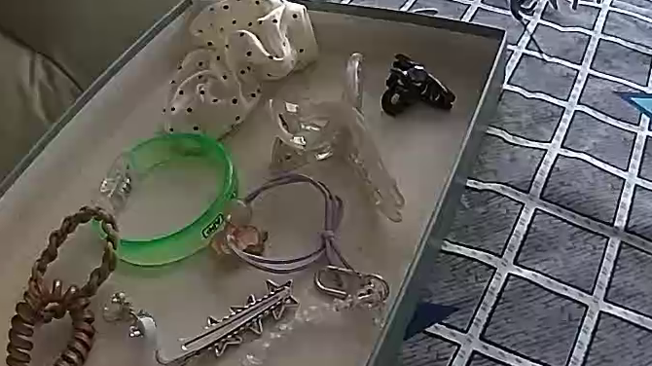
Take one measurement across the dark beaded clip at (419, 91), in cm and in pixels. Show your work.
Actual size ≈ 3.7 cm
Endpoints: (386, 81), (453, 103)
Size in the image = √((453 − 386)² + (103 − 81)²) = 71 px
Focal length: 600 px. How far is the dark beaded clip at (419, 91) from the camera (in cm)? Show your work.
Depth = focal length × actual size / size in the image = 600 × 3.7 / 71 = 31.3 cm
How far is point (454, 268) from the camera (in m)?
0.25
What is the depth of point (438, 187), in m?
0.28
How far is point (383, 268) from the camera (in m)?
0.25
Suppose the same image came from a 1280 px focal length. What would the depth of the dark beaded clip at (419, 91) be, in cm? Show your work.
Depth = focal length × actual size / size in the image = 1280 × 3.7 / 71 = 66.7 cm
